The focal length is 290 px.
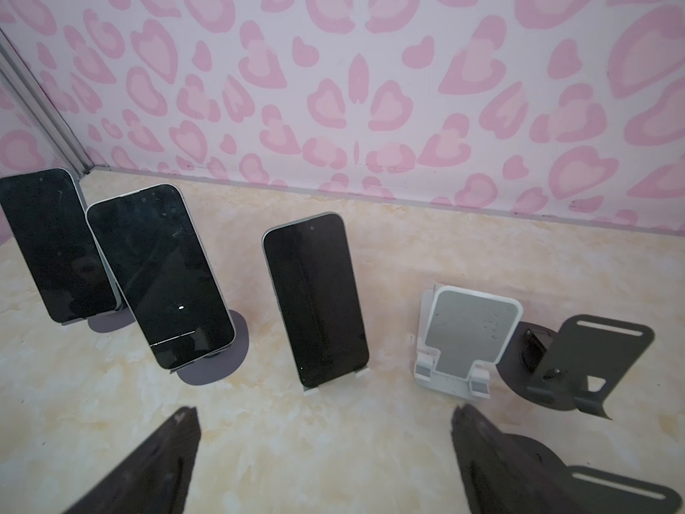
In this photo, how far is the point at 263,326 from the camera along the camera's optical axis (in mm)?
335

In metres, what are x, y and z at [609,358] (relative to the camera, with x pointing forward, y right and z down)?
(0.238, 0.205, 0.073)

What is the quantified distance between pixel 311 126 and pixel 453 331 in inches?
13.43

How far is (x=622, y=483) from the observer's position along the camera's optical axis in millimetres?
249

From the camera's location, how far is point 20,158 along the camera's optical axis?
49.7 cm

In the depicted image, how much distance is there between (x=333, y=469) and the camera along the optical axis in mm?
249

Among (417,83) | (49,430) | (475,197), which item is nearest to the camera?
(49,430)

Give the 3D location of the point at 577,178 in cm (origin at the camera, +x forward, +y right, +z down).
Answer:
(42.0, 32.1, -10.0)

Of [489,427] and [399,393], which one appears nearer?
[489,427]

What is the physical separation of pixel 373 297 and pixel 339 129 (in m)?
0.24

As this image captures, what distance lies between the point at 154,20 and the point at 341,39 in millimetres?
265

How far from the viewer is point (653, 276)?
37.5 centimetres

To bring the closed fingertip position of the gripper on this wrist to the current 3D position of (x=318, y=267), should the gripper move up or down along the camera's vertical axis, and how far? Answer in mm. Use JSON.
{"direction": "up", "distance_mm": 43}

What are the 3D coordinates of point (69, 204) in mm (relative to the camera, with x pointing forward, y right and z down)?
(270, -275, -49)

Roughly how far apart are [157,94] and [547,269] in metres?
0.63

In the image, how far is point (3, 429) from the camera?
0.862ft

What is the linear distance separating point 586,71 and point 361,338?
1.207ft

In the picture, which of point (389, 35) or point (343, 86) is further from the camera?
point (343, 86)

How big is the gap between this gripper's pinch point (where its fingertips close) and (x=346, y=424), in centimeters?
20.1

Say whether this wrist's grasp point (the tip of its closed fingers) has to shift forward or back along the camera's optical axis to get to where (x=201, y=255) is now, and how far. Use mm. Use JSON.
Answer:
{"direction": "forward", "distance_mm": 149}

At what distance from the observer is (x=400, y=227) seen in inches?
17.10

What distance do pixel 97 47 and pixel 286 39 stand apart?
12.43 inches

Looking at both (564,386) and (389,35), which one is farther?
(389,35)

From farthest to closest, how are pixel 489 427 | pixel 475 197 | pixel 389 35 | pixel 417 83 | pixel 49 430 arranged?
1. pixel 475 197
2. pixel 417 83
3. pixel 389 35
4. pixel 49 430
5. pixel 489 427

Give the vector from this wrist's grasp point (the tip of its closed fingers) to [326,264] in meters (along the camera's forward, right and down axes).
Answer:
(0.153, -0.009, -0.045)

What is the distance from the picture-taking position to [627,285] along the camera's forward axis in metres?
0.37

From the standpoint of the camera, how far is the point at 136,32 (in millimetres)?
398
